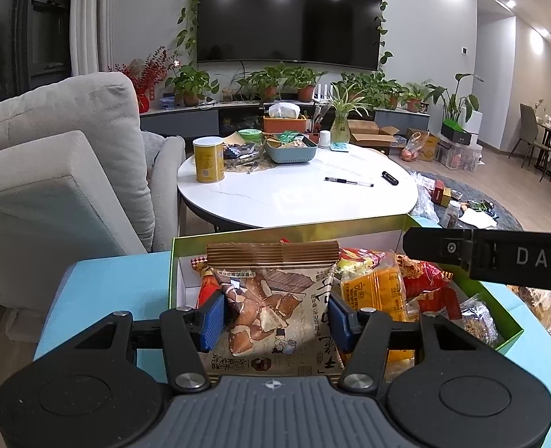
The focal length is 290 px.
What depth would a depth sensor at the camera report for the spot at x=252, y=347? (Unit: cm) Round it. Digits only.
13
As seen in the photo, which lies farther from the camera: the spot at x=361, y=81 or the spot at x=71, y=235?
spot at x=361, y=81
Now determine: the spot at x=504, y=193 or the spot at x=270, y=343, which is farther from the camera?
spot at x=504, y=193
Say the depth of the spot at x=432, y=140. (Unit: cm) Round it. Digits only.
230
